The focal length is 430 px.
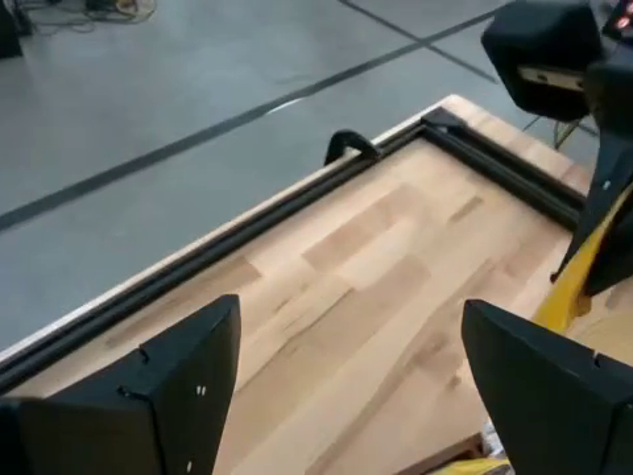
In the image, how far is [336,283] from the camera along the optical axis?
1.651 feet

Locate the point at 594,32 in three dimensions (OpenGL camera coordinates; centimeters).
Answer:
(11.9, 8.8, -18.0)

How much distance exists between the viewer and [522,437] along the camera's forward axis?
8.0cm

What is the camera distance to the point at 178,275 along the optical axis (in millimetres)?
467

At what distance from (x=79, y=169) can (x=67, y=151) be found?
13.9 cm

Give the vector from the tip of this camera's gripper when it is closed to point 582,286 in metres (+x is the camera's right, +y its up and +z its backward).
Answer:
(0.085, 0.002, -0.042)

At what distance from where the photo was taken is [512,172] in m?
0.679

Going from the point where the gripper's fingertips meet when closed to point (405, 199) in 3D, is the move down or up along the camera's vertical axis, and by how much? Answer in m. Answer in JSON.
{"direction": "up", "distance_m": 0.074}

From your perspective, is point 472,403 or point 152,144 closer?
point 472,403

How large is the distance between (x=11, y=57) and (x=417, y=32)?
251.9 centimetres

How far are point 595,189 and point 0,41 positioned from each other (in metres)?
2.803

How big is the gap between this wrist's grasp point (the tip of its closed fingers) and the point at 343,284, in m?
0.397

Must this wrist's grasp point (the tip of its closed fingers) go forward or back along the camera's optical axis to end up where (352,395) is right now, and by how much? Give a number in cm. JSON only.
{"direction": "forward", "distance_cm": 30.9}

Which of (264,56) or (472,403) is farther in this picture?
(264,56)

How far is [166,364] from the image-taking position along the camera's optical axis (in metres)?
0.069

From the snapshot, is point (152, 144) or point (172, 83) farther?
point (172, 83)

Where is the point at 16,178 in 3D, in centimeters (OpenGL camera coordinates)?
(-120.3, 23.6, -170.8)

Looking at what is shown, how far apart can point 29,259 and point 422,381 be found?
4.974 ft

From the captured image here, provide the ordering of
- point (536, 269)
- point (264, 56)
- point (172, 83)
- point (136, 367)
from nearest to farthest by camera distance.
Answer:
point (136, 367), point (536, 269), point (172, 83), point (264, 56)

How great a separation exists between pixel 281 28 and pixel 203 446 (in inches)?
122.22

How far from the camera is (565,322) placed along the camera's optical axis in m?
0.144

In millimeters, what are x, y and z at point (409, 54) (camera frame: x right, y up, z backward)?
(616, 1207, -2821)

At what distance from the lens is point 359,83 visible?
2.486 m

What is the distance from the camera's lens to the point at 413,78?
2.613m

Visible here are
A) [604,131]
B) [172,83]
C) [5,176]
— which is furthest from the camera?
[172,83]

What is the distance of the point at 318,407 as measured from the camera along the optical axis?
1.330 ft

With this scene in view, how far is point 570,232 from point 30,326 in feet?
4.796
